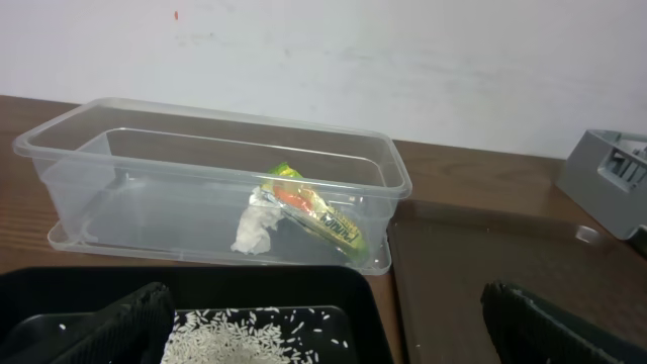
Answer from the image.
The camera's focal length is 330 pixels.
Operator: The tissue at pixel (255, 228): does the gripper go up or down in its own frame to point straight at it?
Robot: You'd move down.
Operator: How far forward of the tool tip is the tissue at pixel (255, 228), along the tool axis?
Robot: Around 173mm to go.
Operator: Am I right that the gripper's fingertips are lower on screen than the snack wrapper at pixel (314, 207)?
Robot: Yes.
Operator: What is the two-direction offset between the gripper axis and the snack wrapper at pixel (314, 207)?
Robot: It's 9mm to the left and 69mm down.
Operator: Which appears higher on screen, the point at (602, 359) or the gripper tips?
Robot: The gripper tips are higher in the image.
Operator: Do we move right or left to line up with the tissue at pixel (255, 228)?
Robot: The answer is left.
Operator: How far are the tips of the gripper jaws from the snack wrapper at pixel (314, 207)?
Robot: roughly 184mm
